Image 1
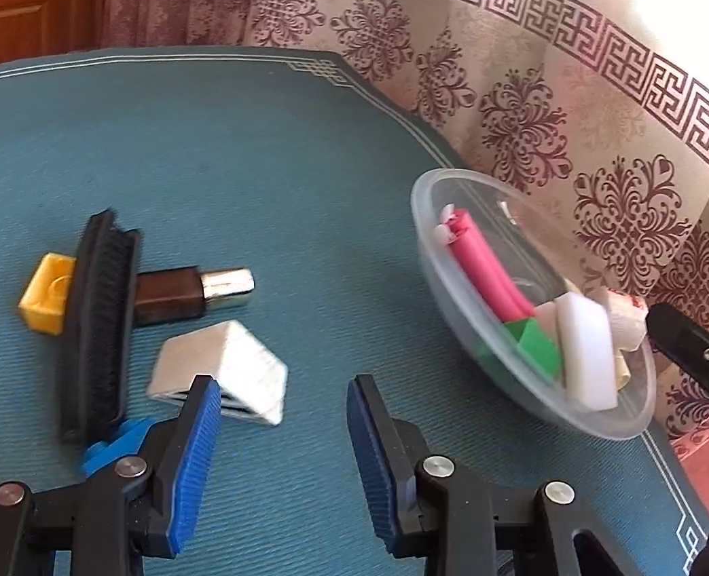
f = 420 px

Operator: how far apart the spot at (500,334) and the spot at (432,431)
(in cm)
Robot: 5.8cm
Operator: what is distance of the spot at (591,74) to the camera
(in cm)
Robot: 28.1cm
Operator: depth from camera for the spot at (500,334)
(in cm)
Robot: 18.3cm
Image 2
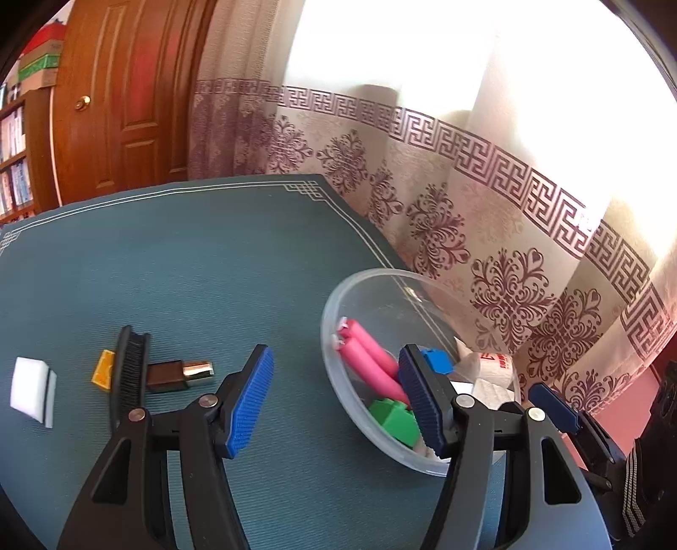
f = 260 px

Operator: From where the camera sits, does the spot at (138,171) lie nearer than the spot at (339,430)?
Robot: no
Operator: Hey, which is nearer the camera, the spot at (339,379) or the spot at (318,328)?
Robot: the spot at (339,379)
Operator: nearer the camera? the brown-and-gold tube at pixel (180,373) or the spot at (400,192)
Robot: the brown-and-gold tube at pixel (180,373)
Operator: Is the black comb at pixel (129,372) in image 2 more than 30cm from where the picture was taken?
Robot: no
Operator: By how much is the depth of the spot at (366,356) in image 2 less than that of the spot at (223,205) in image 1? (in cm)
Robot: 7.3cm
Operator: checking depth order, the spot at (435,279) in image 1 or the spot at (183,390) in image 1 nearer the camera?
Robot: the spot at (183,390) in image 1
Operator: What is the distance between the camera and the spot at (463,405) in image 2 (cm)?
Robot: 7.0cm
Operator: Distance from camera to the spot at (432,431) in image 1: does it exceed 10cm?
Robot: yes
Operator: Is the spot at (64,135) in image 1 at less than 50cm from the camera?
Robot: yes
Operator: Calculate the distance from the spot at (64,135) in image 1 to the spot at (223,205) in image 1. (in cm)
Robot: 15.0cm
